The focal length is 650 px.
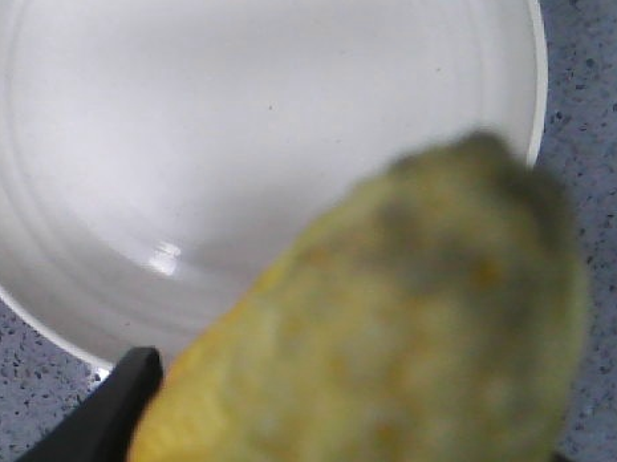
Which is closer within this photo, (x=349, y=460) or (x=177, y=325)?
(x=349, y=460)

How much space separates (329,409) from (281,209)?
152 mm

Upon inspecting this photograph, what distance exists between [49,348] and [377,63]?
14.8cm

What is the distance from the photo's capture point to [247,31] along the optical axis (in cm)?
21.9

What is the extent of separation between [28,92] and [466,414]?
7.82 inches

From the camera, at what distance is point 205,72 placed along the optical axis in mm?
219

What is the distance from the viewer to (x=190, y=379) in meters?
0.084

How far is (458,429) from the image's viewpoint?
6.4cm

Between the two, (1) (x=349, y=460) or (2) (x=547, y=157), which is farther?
(2) (x=547, y=157)

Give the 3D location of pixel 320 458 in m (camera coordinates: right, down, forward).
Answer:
(0.001, 0.024, 0.071)

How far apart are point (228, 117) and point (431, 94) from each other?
68mm

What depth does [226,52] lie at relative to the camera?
219mm

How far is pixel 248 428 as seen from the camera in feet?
0.235

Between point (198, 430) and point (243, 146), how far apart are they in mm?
152

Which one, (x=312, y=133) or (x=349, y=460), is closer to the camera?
(x=349, y=460)

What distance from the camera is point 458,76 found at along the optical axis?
0.219 m

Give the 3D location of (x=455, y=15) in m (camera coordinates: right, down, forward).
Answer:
(0.048, -0.071, 0.218)

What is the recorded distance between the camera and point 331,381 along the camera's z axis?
72 mm

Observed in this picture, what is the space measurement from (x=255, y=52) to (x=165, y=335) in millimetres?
100

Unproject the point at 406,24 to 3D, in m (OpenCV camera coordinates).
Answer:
(0.033, -0.069, 0.220)

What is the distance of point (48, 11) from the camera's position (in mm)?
215
